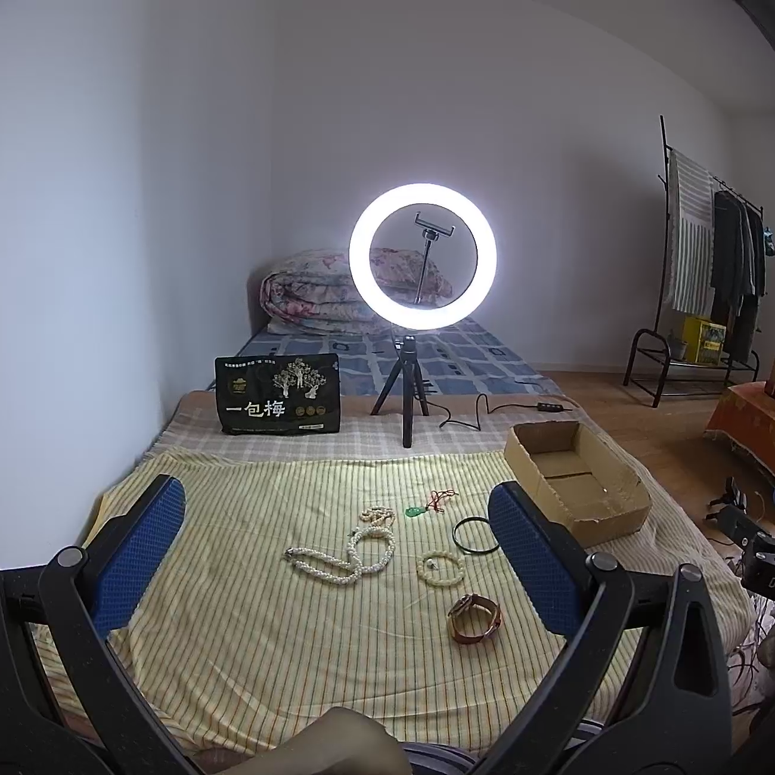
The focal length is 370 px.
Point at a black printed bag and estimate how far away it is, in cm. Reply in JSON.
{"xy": [278, 402], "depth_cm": 68.0}
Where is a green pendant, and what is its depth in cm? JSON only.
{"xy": [415, 510], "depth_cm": 48.8}
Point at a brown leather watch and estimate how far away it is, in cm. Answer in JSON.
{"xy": [474, 611], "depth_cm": 32.1}
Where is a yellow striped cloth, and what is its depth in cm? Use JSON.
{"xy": [236, 644], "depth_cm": 28.9}
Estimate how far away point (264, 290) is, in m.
1.334
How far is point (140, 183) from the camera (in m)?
0.533
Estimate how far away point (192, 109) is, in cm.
66.8
